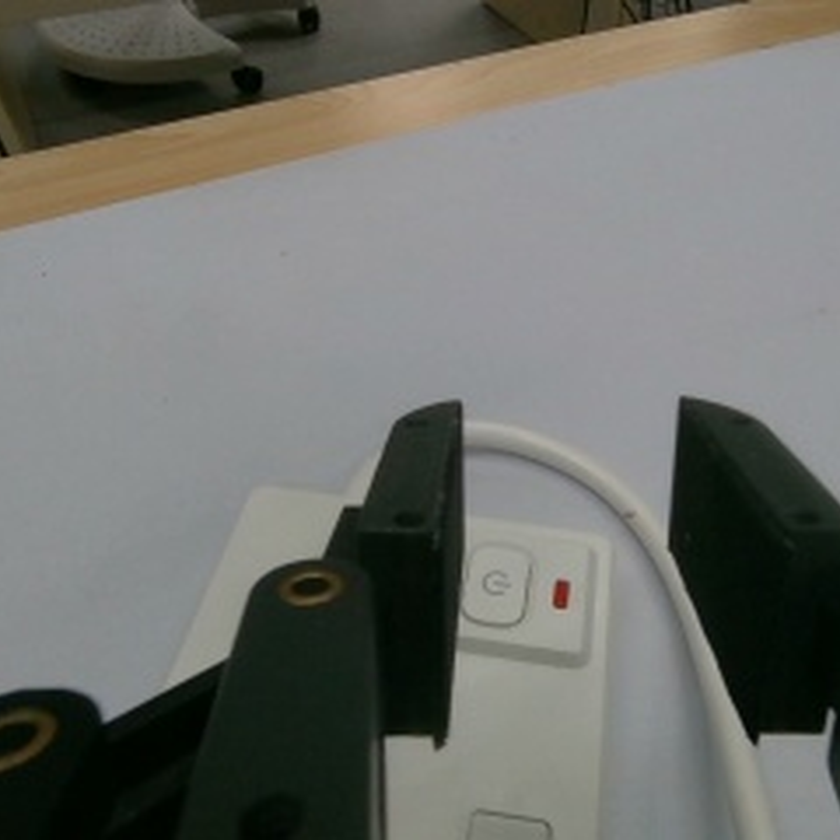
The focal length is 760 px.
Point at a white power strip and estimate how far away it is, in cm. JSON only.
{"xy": [502, 785], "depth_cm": 13.6}
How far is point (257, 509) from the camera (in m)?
0.17
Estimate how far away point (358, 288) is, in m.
0.27
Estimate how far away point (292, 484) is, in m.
0.21
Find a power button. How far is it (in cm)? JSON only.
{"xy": [498, 582], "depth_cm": 16.0}
